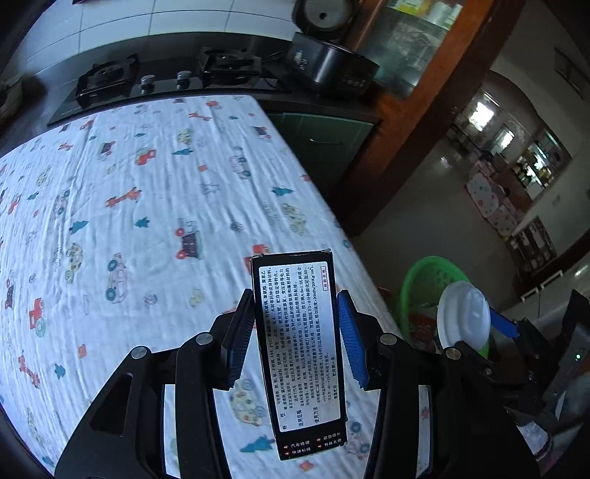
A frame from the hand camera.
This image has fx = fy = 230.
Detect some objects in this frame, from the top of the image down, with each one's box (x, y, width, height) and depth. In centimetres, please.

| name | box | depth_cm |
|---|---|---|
| green cabinet | [267, 113, 106, 82] | 75.7 |
| white plastic lid | [437, 281, 54, 69] | 16.3 |

